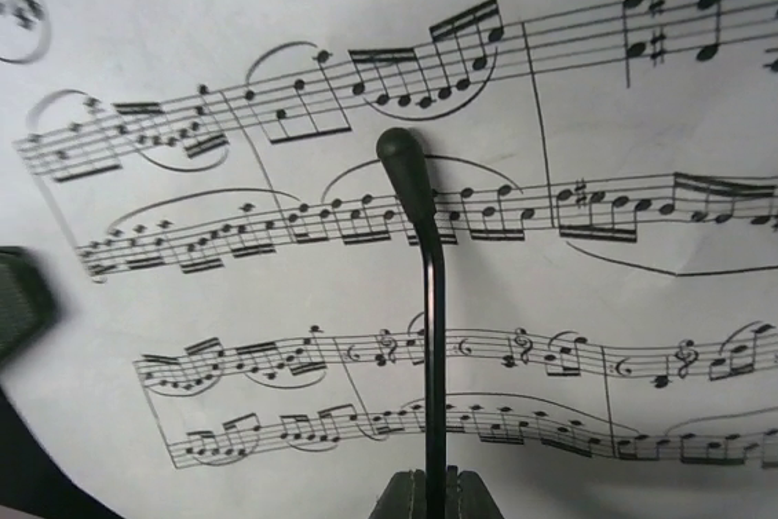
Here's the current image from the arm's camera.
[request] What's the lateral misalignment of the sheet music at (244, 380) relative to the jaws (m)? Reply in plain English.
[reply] For the sheet music at (244, 380): 0.041 metres to the left.
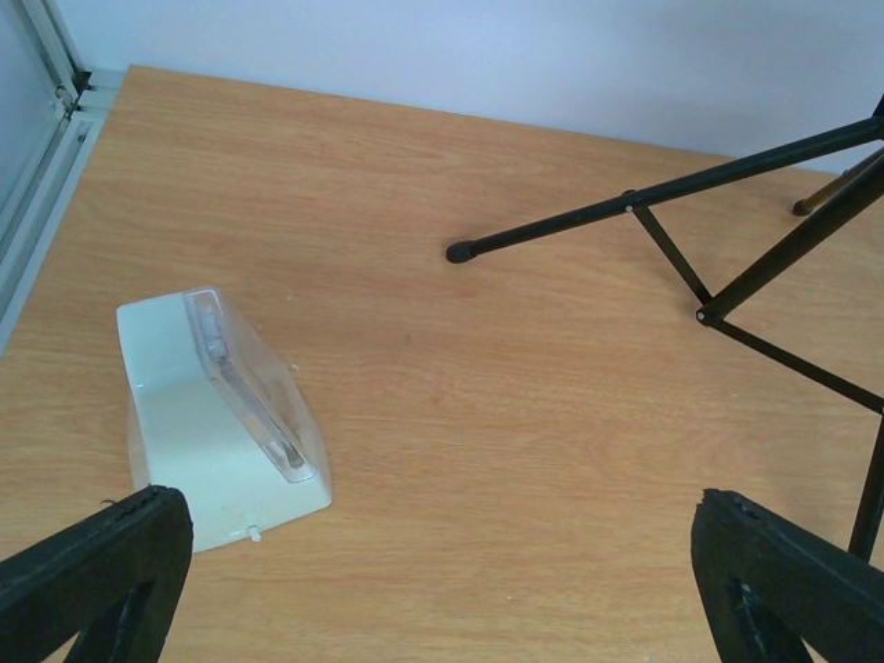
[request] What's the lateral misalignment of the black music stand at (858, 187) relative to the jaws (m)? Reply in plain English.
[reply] For the black music stand at (858, 187): 0.255 metres to the right.
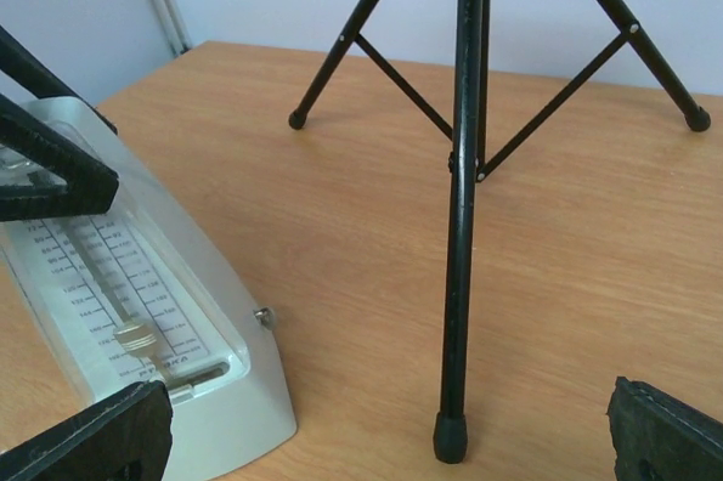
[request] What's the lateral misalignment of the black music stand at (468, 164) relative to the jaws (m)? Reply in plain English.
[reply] For the black music stand at (468, 164): 0.041 metres to the right.
